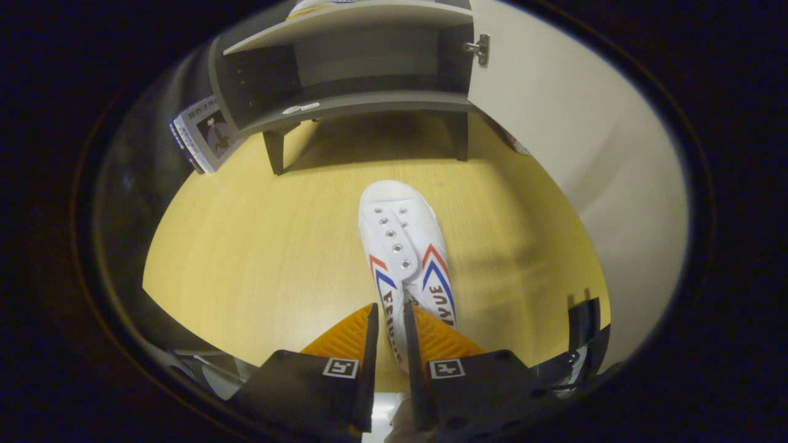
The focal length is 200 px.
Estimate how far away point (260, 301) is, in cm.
19.3
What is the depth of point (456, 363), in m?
0.07
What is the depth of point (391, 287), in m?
0.15
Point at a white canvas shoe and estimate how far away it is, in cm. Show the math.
Pixel: (401, 235)
Opposite edges: (374, 281), (446, 262)
Apparent size = sqrt((446 - 374)**2 + (281 - 262)**2) = 74 px
True size ~ 6.4 cm
Distance from the camera = focal length * true size / apparent size = 200 * 6.4 / 74 = 17.3 cm
